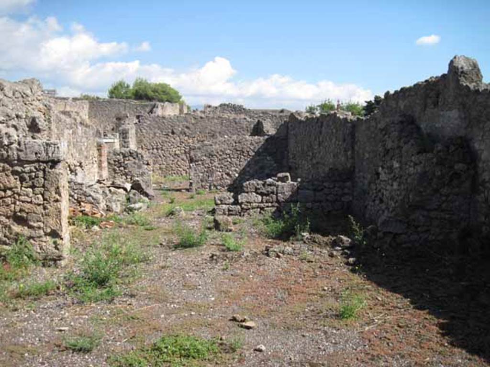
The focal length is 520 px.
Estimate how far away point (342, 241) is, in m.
9.375
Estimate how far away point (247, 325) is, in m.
5.912
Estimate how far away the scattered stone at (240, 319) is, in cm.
607.4
